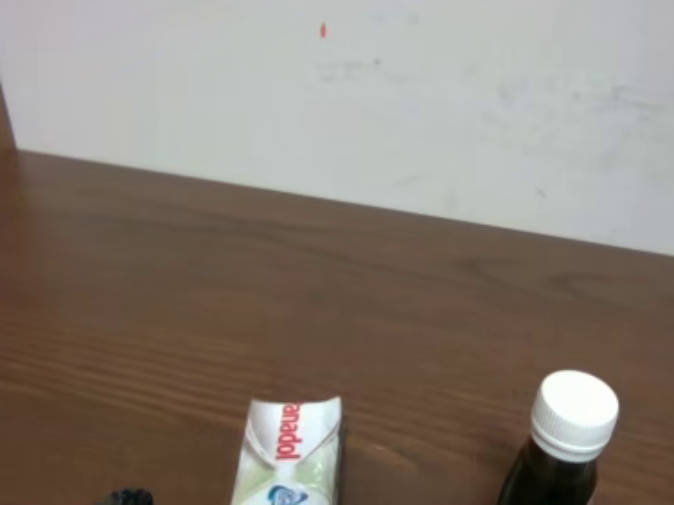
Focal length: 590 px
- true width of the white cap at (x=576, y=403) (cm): 2.8
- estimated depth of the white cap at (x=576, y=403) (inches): 8.4
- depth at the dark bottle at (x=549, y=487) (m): 0.220
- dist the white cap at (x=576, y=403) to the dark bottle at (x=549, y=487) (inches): 1.4
